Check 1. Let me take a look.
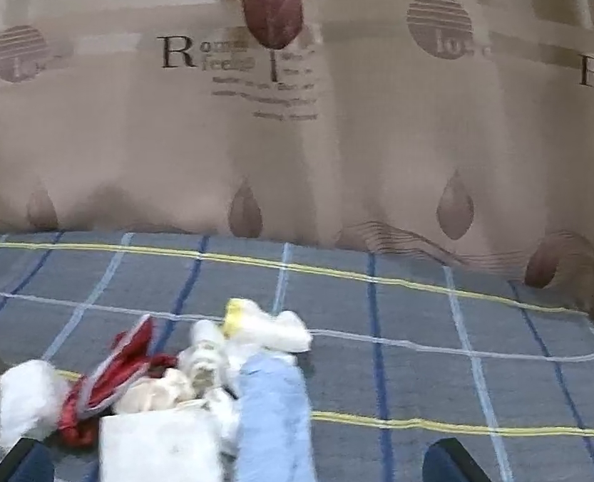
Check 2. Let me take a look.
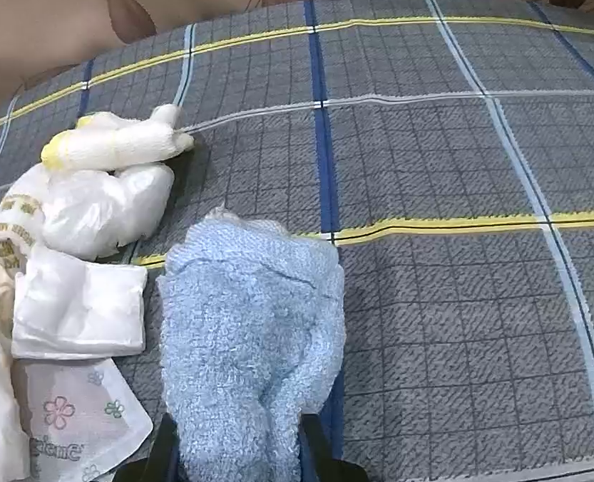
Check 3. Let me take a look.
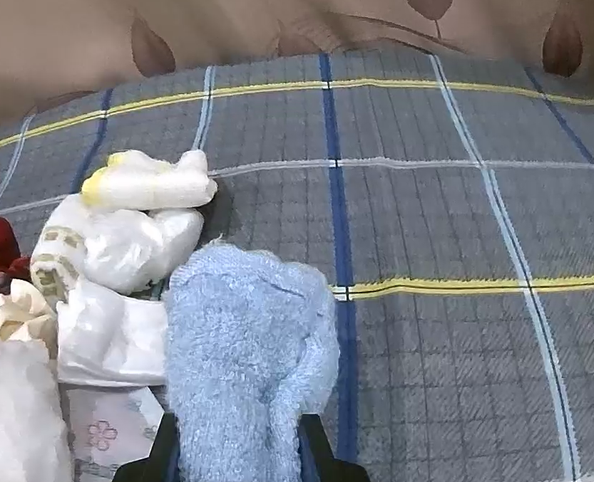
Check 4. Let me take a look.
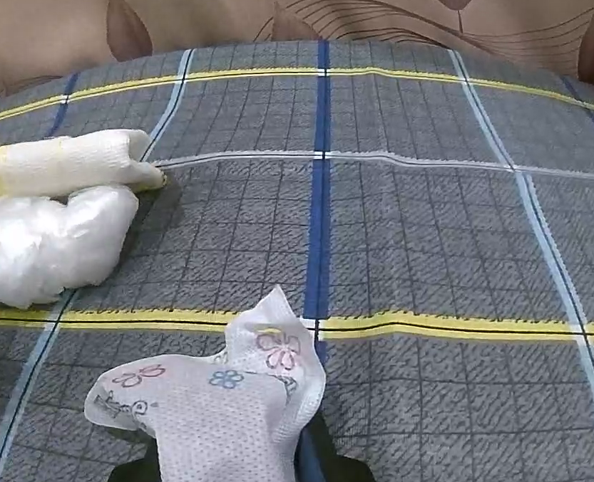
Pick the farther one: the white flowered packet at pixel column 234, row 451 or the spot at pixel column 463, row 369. the spot at pixel column 463, row 369
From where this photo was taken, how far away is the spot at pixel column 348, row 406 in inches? 4.9 inches
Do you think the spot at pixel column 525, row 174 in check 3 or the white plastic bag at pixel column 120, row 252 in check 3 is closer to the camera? the white plastic bag at pixel column 120, row 252 in check 3
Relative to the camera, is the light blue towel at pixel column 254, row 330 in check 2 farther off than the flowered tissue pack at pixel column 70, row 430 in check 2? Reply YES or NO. NO
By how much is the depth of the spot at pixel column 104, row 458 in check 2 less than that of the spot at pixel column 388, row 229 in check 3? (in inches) 4.4 inches
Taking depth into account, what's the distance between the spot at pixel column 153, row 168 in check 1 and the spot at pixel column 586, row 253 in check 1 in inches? 24.2 inches
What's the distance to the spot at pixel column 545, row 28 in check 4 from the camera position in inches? 12.1 inches
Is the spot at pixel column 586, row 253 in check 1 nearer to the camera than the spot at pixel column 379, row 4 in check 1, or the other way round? the spot at pixel column 379, row 4 in check 1
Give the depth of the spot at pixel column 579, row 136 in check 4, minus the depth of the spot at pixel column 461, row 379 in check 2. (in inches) 4.1 inches
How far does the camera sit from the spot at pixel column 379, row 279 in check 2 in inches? 7.0 inches
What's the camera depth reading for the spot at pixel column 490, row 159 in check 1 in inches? 20.2 inches
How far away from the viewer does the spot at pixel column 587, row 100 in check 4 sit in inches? 11.6 inches
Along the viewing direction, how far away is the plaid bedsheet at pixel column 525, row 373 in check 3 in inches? 7.2 inches
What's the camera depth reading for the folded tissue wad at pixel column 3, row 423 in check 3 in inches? 5.3 inches
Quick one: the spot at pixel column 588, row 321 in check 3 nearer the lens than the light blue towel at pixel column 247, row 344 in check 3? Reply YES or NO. NO
